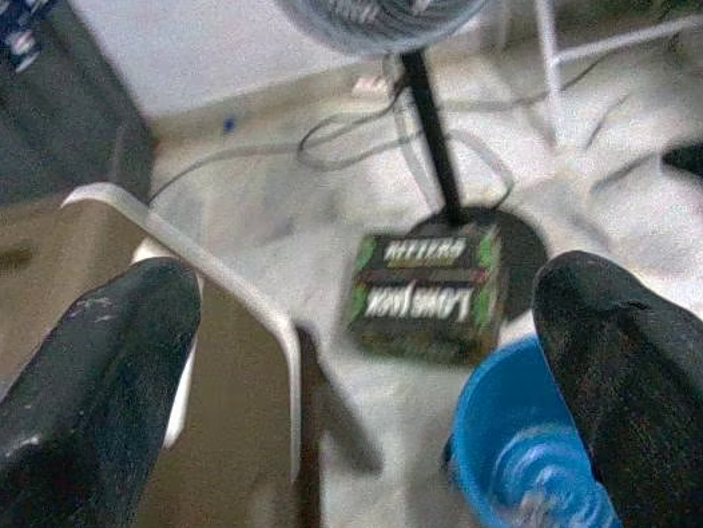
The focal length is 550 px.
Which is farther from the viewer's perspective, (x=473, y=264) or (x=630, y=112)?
(x=630, y=112)

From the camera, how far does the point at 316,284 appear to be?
106.3 cm

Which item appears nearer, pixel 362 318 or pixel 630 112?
pixel 362 318

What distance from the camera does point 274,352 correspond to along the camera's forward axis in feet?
1.315

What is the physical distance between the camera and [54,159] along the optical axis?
3.127 feet

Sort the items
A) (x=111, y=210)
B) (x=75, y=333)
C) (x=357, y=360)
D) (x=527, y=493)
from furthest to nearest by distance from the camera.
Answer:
(x=357, y=360)
(x=527, y=493)
(x=111, y=210)
(x=75, y=333)

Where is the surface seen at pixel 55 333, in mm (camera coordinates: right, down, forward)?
(-38, 9, 68)

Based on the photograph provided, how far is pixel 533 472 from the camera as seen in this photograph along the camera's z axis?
80.4 centimetres

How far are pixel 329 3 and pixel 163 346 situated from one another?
0.510m

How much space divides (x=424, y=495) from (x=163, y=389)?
0.820 meters

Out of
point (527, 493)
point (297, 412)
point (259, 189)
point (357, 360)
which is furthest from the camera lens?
point (259, 189)

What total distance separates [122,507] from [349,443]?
698 millimetres

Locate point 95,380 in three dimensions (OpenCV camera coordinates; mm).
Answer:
(-30, 13, 62)

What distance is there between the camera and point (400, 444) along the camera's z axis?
87.0 centimetres

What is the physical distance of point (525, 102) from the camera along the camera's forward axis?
3.982ft

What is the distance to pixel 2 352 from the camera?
26.1cm

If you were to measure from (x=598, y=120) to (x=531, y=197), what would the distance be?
0.247m

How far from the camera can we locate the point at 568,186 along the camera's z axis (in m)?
1.063

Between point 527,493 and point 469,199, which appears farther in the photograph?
point 469,199

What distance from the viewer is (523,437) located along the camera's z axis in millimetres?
827

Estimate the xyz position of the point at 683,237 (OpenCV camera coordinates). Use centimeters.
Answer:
(57.9, -4.7, 96.1)

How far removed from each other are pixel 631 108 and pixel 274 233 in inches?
31.13

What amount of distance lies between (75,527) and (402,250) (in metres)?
0.844
